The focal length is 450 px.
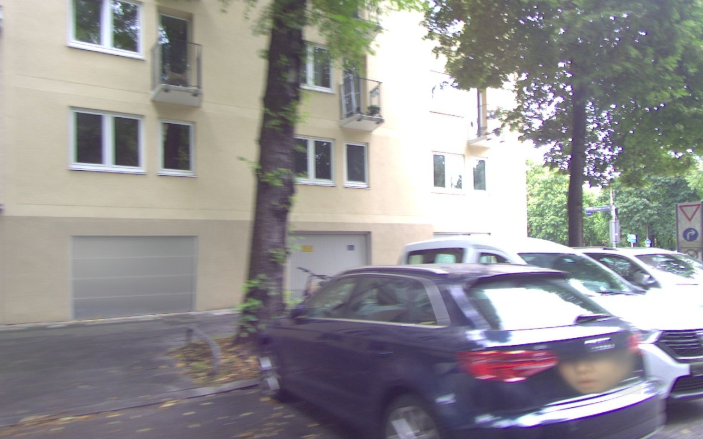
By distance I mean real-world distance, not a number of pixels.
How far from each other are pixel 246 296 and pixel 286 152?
2177 mm

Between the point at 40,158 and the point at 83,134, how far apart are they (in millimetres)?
4780

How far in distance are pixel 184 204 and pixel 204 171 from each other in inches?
39.7

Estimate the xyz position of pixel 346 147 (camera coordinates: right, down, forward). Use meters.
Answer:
(-0.20, -2.52, 16.75)

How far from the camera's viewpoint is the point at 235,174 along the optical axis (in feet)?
41.3

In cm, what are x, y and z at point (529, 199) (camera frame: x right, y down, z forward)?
(2723, -286, 7006)

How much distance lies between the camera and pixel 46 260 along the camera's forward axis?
10.2 meters

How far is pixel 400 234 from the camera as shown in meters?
15.4

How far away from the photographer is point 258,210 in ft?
22.5

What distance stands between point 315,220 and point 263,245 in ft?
22.8

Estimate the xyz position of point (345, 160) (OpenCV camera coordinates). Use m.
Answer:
(-0.23, -2.08, 16.82)

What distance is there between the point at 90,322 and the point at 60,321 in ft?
2.16

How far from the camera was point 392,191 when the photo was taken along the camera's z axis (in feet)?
50.3

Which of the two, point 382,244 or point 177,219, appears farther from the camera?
point 382,244

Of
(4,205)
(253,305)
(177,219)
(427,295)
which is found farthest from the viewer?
(177,219)

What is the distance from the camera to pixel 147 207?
447 inches

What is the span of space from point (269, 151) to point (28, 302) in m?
7.24

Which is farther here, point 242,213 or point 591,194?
point 591,194

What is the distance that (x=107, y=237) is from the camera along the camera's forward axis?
11024 mm

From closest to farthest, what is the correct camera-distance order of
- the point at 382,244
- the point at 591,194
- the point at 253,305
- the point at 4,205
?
the point at 253,305
the point at 4,205
the point at 382,244
the point at 591,194

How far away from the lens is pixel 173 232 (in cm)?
1180

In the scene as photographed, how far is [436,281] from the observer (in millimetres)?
3021
